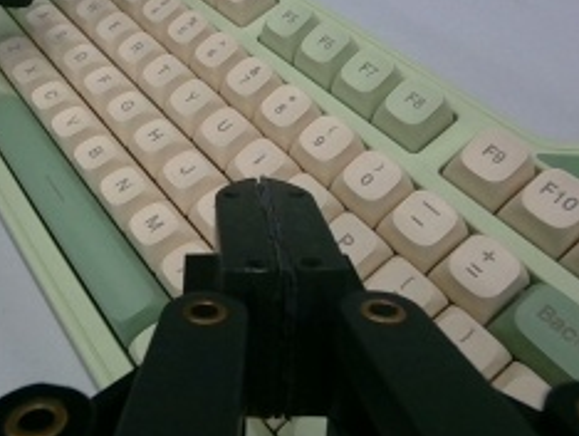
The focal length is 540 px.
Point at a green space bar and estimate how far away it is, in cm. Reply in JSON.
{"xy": [112, 271], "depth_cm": 15.9}
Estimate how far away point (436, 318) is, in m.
0.134
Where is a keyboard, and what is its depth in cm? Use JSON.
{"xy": [174, 80], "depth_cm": 19.5}
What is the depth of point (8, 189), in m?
0.190
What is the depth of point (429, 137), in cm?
16.2
